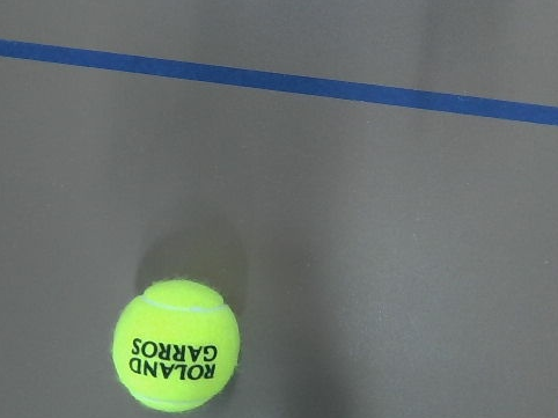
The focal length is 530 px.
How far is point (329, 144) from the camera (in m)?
0.310
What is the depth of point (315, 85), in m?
0.308
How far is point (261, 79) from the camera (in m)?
0.311
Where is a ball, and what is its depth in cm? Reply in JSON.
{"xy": [177, 341], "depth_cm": 26.9}
